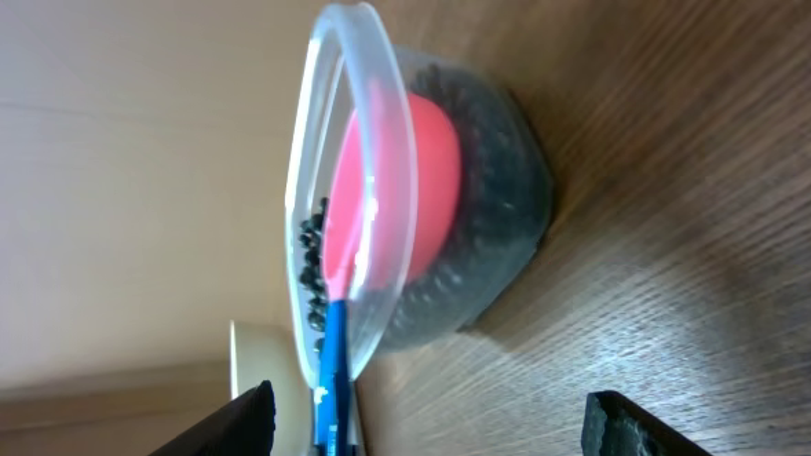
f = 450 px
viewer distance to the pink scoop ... 14.3 cm
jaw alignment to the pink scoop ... 0.0 cm to the right, 3.5 cm up
